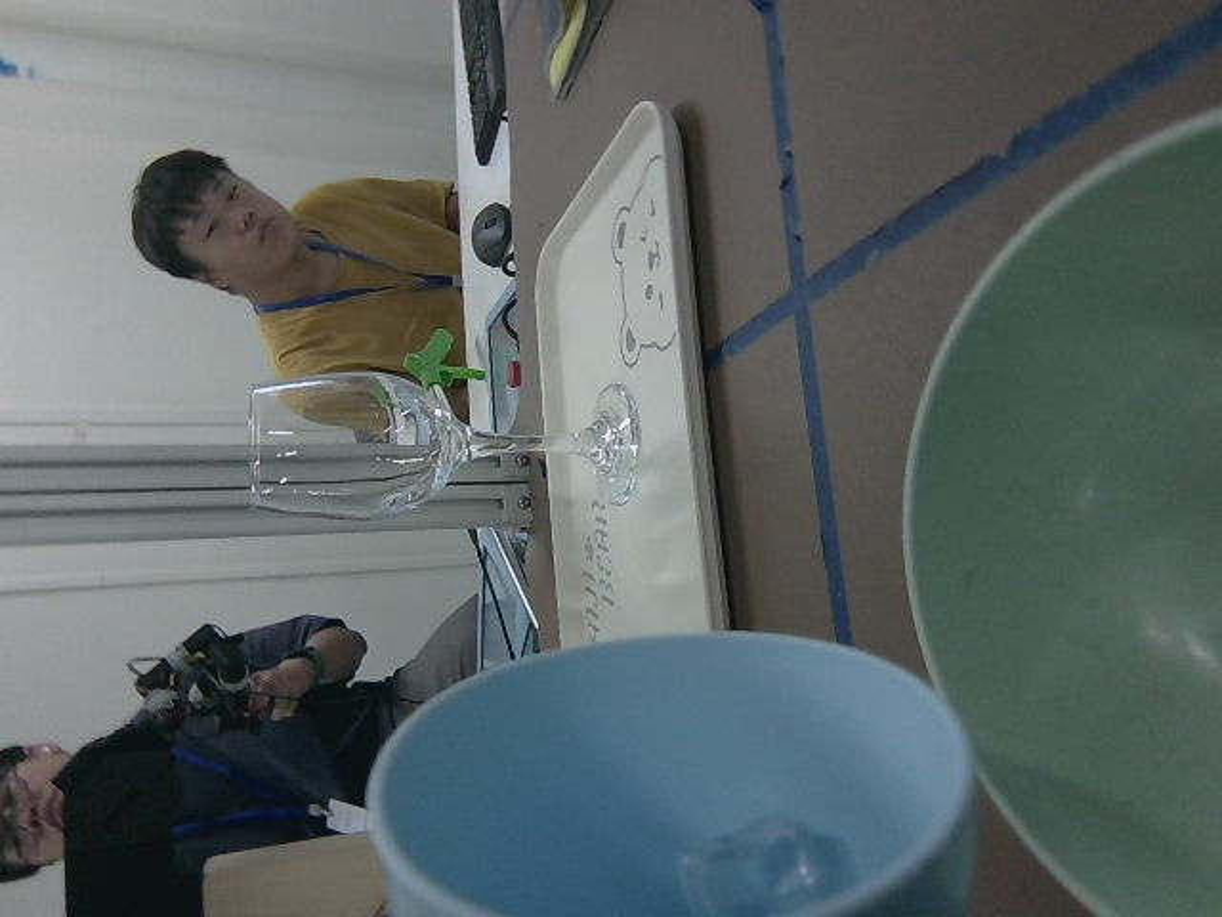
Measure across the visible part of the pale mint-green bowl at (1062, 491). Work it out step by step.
Actual span ≈ 12.3 cm
Edges: (1063, 195), (1063, 879)
Span in pixels = 879 - 195 = 684 px
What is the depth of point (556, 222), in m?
0.630
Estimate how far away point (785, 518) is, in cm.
34.8
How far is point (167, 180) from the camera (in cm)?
148.5
